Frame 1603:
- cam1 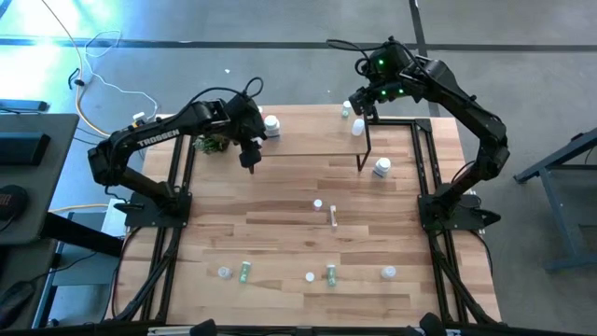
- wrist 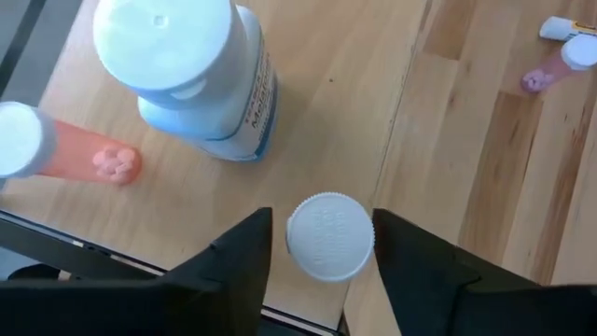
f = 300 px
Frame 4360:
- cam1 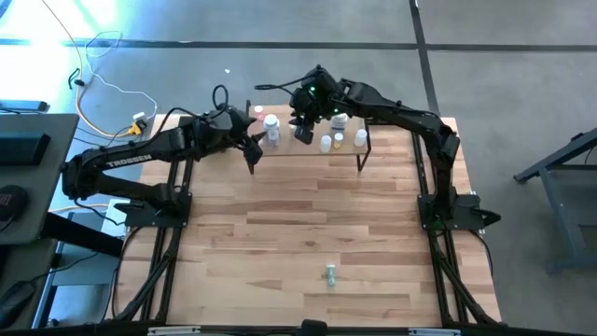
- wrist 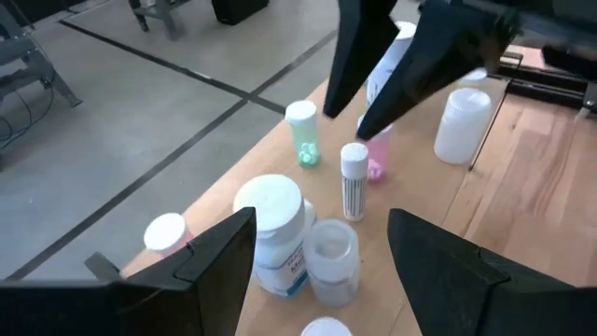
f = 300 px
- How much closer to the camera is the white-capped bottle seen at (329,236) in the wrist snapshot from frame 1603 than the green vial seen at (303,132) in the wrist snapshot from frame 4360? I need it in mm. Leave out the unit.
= 178
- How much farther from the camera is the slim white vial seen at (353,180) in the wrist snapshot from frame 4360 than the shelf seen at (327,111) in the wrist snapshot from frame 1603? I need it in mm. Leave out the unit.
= 51
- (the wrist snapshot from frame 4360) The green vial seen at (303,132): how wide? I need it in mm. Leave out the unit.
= 23
